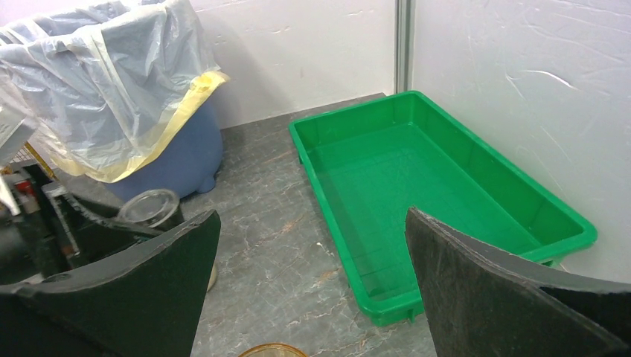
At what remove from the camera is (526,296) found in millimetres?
65

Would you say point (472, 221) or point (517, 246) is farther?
point (472, 221)

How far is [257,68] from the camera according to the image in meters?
0.653

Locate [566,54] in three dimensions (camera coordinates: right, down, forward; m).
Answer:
(0.258, -0.127, 0.325)

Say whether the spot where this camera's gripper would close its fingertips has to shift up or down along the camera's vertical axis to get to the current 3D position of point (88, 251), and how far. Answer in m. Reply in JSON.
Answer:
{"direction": "down", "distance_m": 0.041}

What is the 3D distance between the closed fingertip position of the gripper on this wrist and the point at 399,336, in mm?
239

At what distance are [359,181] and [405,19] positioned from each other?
35.6 cm

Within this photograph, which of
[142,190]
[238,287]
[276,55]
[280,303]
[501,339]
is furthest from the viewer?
[276,55]

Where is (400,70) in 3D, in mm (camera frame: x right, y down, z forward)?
(188, -236, 696)

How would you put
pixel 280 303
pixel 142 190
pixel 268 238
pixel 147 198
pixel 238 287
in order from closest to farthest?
1. pixel 147 198
2. pixel 280 303
3. pixel 238 287
4. pixel 268 238
5. pixel 142 190

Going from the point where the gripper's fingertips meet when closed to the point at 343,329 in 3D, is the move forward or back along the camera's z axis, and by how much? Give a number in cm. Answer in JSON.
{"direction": "forward", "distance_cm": 18.7}

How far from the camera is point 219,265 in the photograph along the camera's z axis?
424mm

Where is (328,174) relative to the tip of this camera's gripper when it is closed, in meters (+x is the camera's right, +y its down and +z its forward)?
(0.025, -0.025, 0.382)

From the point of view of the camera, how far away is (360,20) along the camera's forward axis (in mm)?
637

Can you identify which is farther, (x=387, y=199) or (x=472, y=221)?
(x=387, y=199)

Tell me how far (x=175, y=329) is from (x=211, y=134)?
450mm

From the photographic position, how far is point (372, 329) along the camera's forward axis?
0.331m

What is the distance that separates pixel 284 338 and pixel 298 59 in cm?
52.5

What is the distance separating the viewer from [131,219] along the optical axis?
0.314m

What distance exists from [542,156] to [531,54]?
4.73 inches

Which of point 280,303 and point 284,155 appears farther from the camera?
point 284,155

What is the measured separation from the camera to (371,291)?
36.4 centimetres

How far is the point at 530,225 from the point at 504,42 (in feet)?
0.756

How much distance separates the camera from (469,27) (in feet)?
1.512

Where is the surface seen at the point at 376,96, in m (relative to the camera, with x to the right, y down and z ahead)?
(0.143, -0.188, 0.728)

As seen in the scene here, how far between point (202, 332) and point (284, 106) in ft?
1.621

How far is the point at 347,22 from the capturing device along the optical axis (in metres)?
0.634
